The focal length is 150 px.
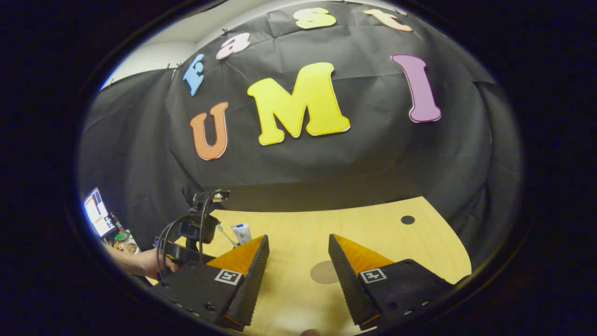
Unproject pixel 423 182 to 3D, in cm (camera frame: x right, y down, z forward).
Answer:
(48.5, 4.4, 43.9)

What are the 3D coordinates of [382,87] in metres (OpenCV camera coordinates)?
(0.276, -0.319, 0.369)

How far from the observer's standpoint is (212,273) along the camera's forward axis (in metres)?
0.06

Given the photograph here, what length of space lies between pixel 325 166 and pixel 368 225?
277 millimetres

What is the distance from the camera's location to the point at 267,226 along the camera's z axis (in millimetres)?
553

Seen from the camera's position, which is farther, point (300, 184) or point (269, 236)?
point (300, 184)

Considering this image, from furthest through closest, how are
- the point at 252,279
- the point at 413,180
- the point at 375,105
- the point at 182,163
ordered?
1. the point at 182,163
2. the point at 413,180
3. the point at 375,105
4. the point at 252,279

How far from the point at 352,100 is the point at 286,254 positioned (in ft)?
1.94

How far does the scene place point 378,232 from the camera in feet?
1.28

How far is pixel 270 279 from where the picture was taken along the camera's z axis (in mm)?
293

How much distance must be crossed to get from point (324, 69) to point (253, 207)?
737 mm

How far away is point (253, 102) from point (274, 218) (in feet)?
1.84

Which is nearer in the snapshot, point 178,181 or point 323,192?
point 323,192

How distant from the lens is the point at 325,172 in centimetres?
53.1

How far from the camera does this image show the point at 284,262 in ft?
1.16

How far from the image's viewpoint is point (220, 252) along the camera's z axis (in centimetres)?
41.0

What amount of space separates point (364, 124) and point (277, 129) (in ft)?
1.04

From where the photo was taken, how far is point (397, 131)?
40.3 cm

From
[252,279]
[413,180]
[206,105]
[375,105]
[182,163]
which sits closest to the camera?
[252,279]

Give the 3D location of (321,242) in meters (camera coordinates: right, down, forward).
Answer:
(0.067, 0.246, 0.412)

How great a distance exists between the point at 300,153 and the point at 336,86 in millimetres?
308

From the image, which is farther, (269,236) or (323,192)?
(323,192)

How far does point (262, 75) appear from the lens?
48.7 centimetres
